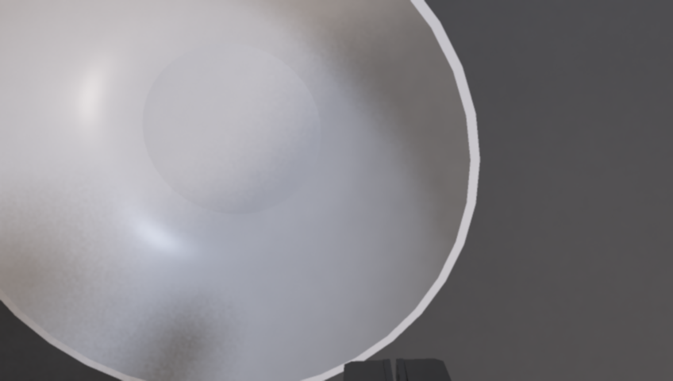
The bowl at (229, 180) is located 16.6 cm from the end effector's fingertips.
The camera's distance to the surface at (232, 43) comes out to 23.8 cm.
The axial distance from the jaws to the surface at (39, 40) is 13.2 cm.
In this image, the surface at (444, 163) sits on the gripper's right.
